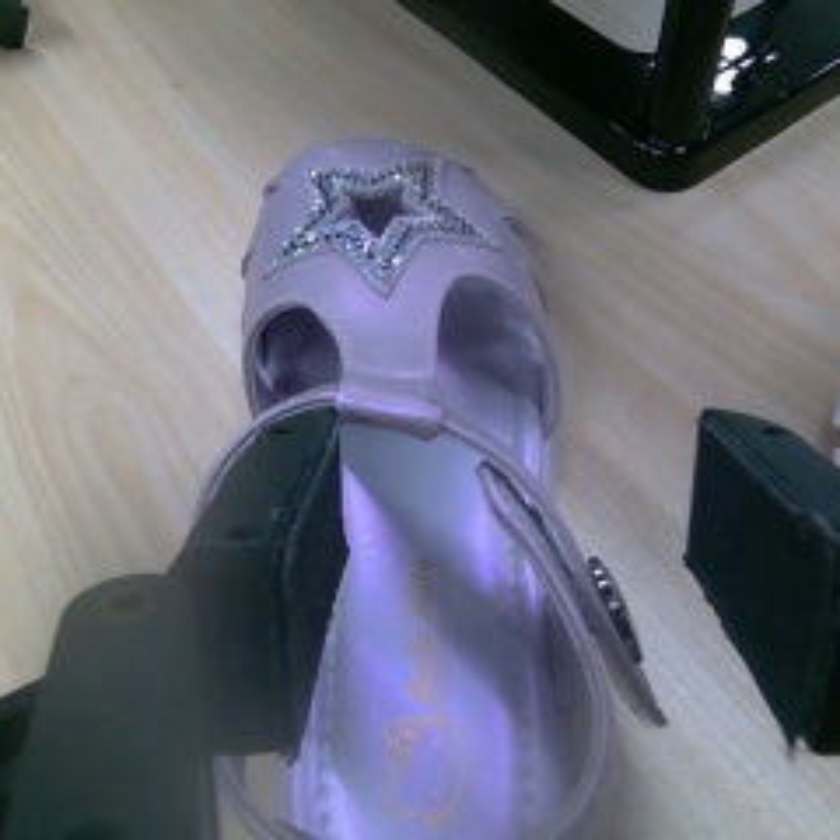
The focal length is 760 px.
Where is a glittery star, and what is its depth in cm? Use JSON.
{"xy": [376, 218], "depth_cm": 15.9}
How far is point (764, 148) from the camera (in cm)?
22.5
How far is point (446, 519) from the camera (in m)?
0.150
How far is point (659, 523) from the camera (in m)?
0.169
